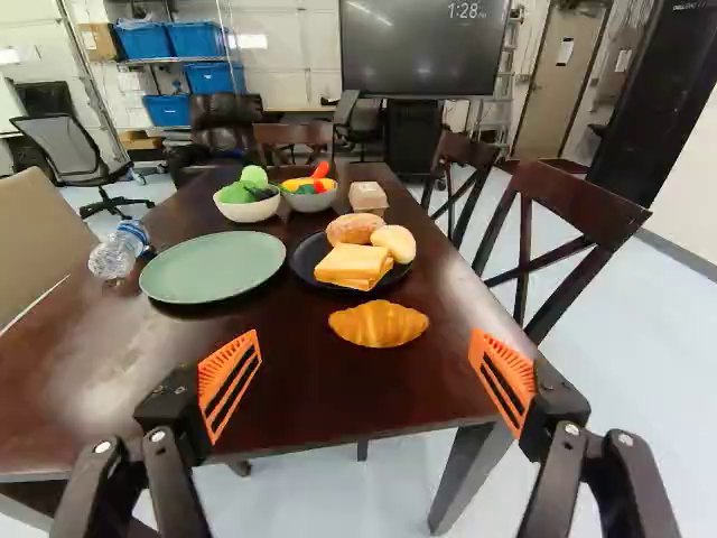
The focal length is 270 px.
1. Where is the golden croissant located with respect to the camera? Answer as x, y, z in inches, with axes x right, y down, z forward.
(0.5, 2.4, 14.2)
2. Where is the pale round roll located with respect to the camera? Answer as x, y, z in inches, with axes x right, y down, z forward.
(1.8, -3.4, 21.1)
